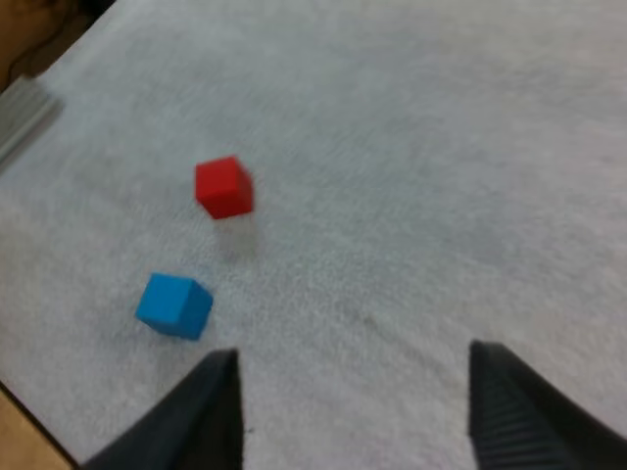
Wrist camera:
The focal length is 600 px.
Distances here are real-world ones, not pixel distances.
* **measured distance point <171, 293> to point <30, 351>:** 0.142 m
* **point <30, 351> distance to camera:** 0.468 m
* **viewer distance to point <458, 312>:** 0.379 m
